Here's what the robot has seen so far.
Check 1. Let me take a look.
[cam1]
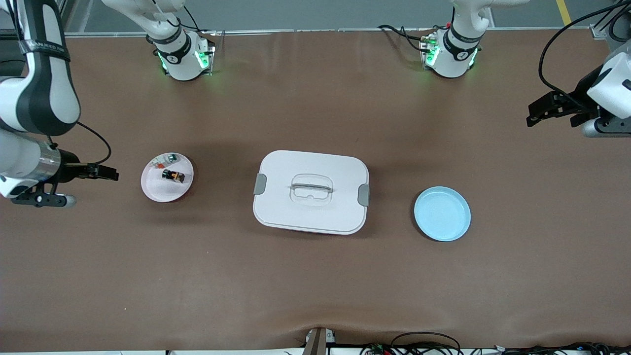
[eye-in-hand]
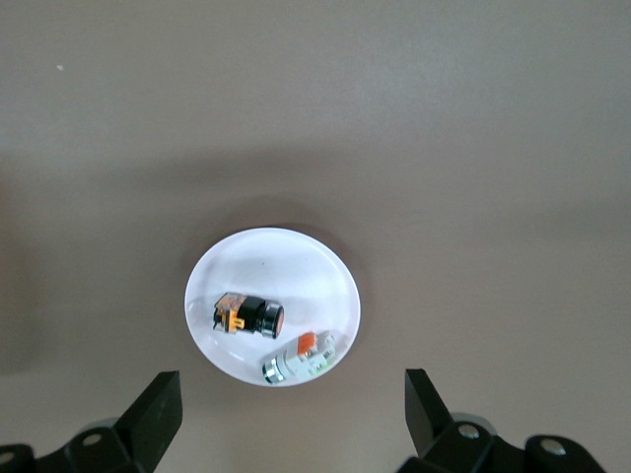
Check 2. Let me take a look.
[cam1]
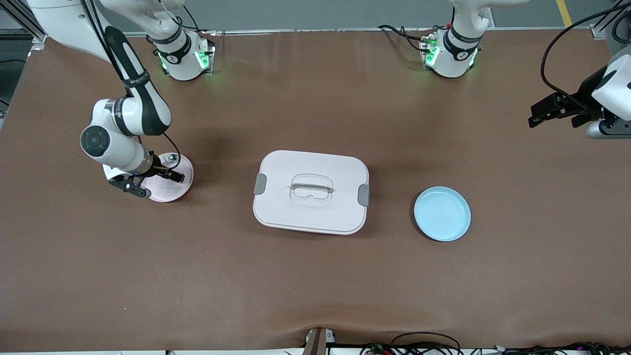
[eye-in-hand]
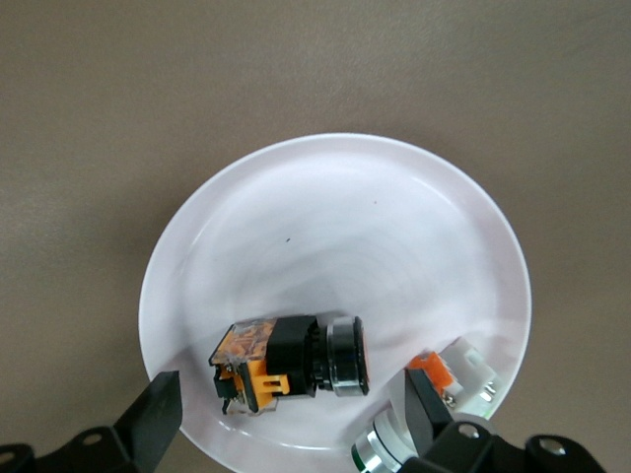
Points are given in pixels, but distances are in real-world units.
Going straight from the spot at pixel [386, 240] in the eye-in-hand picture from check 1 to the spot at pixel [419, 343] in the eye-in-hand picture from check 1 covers 128 mm.
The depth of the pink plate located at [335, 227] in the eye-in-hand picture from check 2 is 183 mm.
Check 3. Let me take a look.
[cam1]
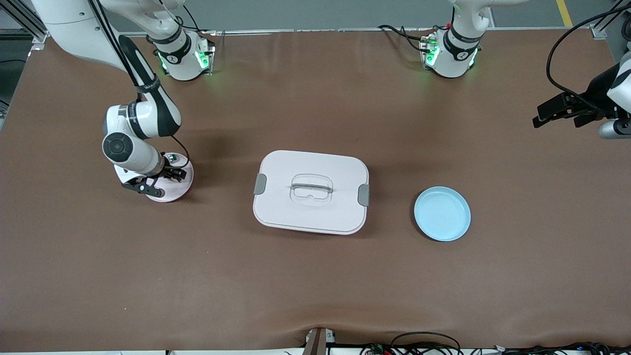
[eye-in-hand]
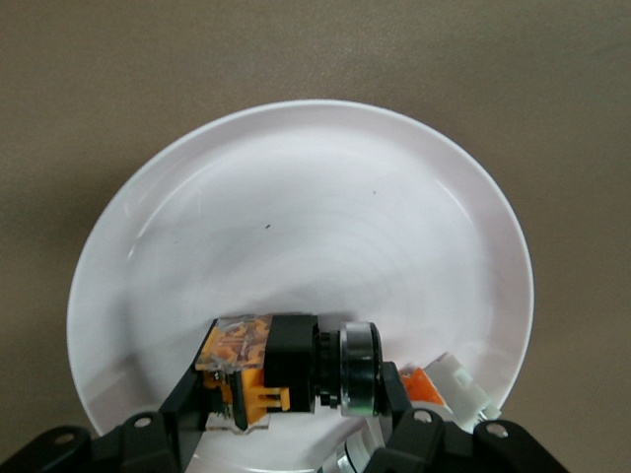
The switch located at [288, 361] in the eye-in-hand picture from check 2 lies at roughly 161 mm from the camera.
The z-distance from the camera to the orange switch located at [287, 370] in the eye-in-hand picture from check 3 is 131 mm.
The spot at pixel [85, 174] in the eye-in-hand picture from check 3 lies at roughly 140 mm from the camera.
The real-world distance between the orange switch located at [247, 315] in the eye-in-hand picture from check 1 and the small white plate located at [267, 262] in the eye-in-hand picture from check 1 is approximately 58 mm.
